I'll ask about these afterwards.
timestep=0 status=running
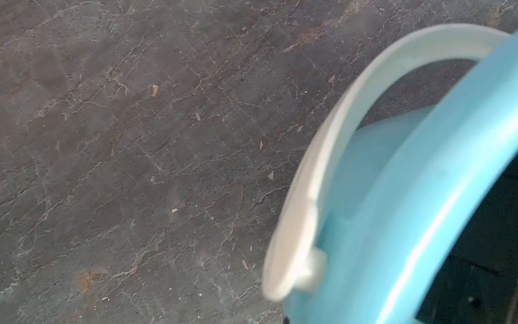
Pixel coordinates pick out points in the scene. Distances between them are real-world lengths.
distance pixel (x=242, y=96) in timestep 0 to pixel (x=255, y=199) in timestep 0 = 7.8 cm
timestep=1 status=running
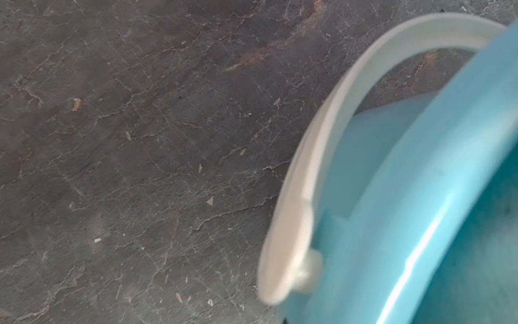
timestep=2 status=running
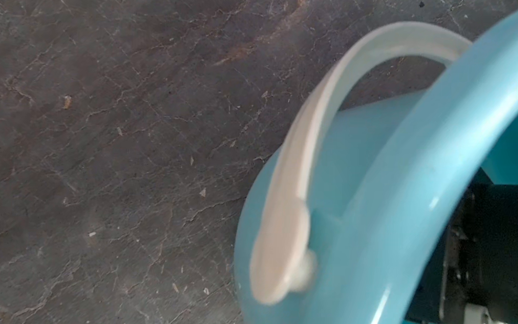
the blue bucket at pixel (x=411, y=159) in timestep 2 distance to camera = 6.0 cm
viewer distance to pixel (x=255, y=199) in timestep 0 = 27.7 cm
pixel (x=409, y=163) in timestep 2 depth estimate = 6.0 cm
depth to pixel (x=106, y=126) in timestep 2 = 28.0 cm
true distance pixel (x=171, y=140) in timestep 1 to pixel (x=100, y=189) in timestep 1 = 5.6 cm
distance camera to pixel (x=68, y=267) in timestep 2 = 26.1 cm
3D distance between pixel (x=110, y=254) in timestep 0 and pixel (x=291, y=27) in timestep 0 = 21.8 cm
